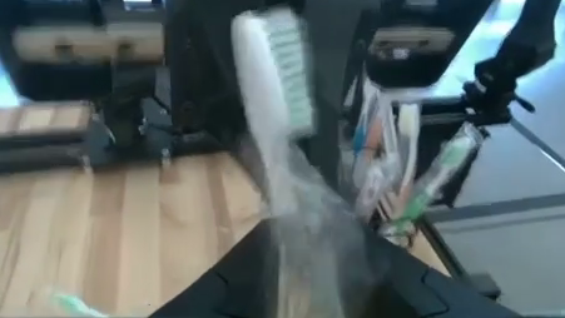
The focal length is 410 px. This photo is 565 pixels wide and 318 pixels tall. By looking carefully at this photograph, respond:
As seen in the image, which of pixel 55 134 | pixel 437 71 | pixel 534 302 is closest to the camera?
pixel 437 71

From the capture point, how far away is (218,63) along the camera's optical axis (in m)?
0.123

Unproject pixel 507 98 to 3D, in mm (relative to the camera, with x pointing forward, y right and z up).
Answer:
(679, 375, 101)

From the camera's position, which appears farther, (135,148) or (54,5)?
(135,148)

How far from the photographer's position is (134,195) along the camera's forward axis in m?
0.531

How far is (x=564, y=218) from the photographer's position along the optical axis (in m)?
1.729

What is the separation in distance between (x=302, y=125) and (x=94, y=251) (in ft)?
1.392

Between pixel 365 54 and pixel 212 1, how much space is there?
0.192ft

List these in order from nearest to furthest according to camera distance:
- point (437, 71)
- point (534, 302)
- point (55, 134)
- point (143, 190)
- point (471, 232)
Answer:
1. point (437, 71)
2. point (143, 190)
3. point (55, 134)
4. point (534, 302)
5. point (471, 232)

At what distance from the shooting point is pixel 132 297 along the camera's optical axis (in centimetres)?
41.6

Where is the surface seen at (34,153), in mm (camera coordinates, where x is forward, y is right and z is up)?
(563, -351, 8)

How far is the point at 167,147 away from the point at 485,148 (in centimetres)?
193.7

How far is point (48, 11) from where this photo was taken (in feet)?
0.413

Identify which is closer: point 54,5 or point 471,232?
point 54,5

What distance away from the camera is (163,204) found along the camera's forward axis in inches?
20.53

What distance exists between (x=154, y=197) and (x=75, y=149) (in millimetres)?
150

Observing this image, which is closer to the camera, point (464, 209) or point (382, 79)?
point (382, 79)

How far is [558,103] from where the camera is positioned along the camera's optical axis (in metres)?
2.518

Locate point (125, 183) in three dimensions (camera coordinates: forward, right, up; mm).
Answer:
(547, -213, -33)

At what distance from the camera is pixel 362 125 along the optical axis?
460 millimetres

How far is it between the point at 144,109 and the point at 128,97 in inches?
2.19

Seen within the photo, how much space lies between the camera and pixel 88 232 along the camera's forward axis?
1.571 ft

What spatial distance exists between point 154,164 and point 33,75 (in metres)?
0.452
